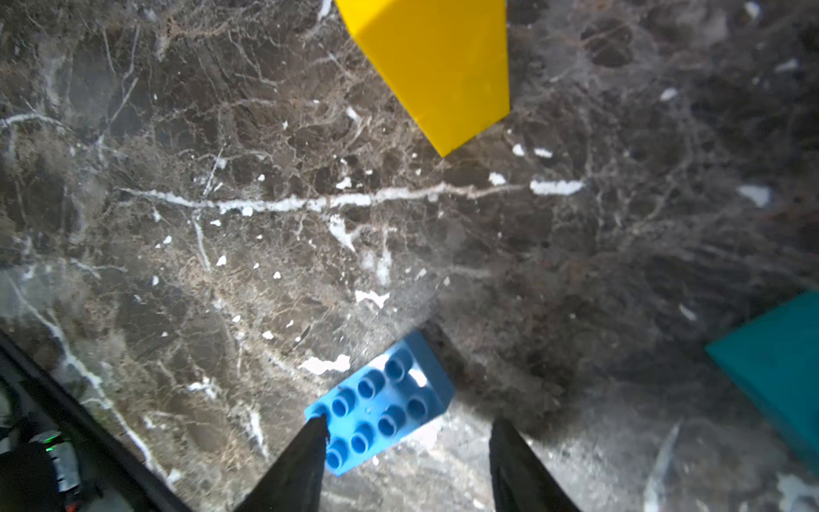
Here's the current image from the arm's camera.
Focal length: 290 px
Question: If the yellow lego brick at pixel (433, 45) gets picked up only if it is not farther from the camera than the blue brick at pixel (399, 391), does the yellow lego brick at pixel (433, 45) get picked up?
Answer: yes

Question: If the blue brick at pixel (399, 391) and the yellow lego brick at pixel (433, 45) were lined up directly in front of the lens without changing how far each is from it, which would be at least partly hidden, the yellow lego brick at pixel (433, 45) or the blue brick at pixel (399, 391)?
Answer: the blue brick

